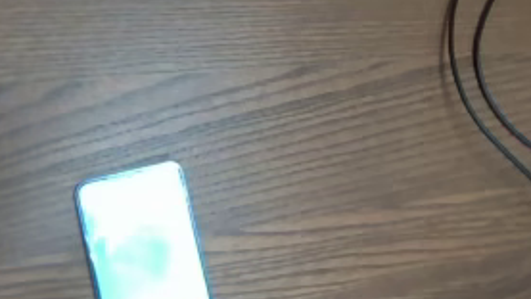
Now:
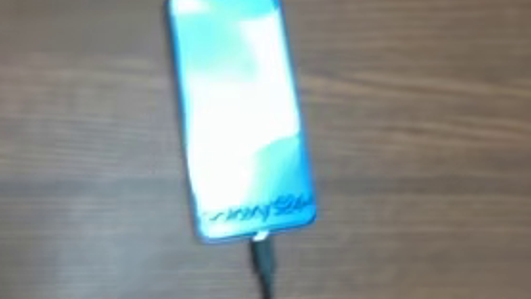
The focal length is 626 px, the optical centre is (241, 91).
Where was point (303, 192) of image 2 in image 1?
out of view
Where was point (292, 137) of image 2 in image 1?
out of view
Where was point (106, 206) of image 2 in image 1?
out of view
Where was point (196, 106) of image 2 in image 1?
[111, 292]
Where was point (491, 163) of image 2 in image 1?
[393, 288]
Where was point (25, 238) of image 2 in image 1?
out of view
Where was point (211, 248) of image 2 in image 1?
out of view
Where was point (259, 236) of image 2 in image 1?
out of view
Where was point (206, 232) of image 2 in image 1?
out of view
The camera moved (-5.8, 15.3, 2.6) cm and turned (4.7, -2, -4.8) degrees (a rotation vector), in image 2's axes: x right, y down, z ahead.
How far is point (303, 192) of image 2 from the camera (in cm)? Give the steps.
Match in image 1: out of view, so can't triangulate
Estimated depth ~ 38.5 cm
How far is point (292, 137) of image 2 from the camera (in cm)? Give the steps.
Match in image 1: out of view, so can't triangulate
Estimated depth ~ 39.4 cm
